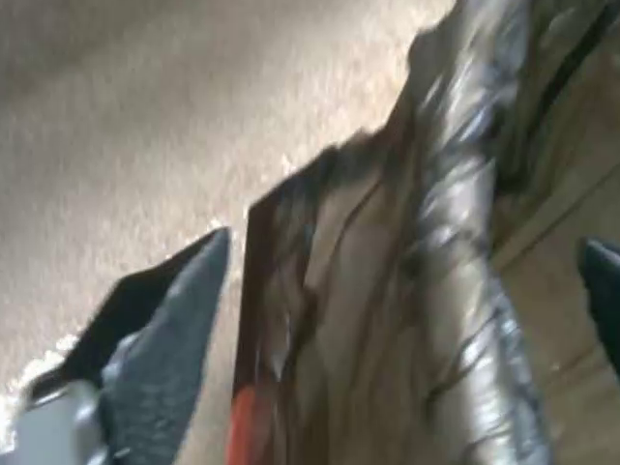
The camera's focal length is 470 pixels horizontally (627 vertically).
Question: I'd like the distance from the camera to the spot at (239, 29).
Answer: 40 cm

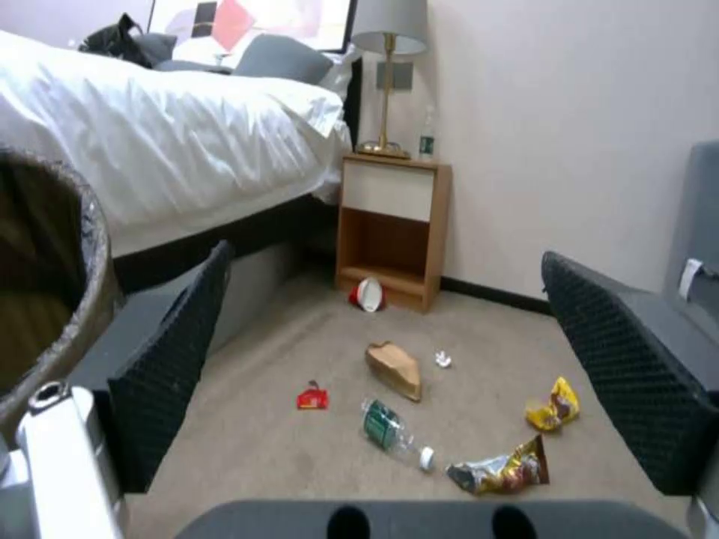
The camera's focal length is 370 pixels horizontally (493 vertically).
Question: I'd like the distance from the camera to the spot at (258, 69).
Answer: 134 cm

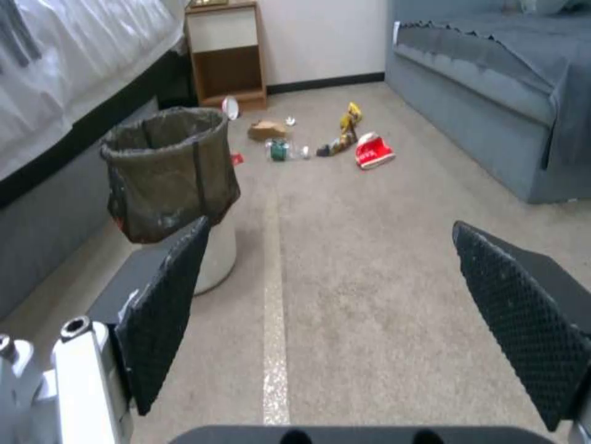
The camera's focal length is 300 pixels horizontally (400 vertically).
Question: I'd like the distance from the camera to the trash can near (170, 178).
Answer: 52 cm

